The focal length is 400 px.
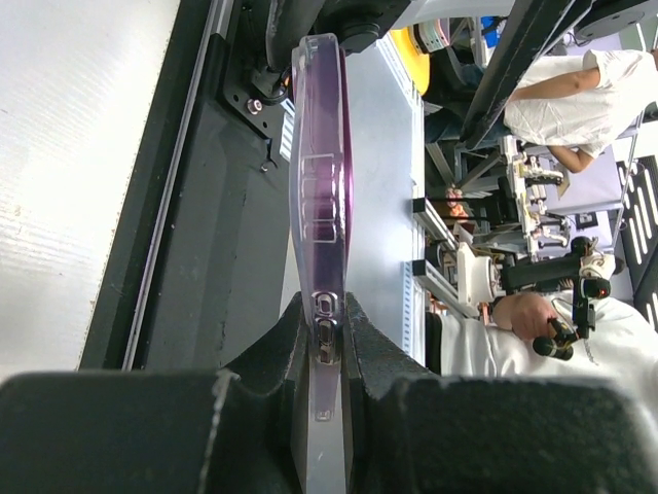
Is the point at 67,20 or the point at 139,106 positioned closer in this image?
the point at 67,20

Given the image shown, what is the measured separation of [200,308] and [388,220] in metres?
0.42

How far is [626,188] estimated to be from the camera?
402.2cm

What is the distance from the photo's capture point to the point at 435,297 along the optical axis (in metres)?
0.94

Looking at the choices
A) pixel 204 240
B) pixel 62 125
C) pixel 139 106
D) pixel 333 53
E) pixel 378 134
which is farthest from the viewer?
pixel 378 134

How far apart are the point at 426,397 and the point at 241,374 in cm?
5.1

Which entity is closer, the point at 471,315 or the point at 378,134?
the point at 378,134

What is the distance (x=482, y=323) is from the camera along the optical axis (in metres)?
1.14

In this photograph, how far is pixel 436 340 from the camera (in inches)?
43.57

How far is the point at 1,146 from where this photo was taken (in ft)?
0.65

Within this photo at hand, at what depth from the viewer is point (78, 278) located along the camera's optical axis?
22.3cm

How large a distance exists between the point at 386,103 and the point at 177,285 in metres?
0.55

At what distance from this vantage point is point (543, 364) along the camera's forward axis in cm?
104.3

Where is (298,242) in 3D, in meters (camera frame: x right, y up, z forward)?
(-0.007, 0.002, 0.085)

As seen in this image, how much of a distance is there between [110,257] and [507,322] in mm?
1010

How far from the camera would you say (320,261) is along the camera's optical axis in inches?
3.39

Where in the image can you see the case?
(321,154)

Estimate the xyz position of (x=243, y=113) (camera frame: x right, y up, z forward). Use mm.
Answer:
(-77, 121, 348)
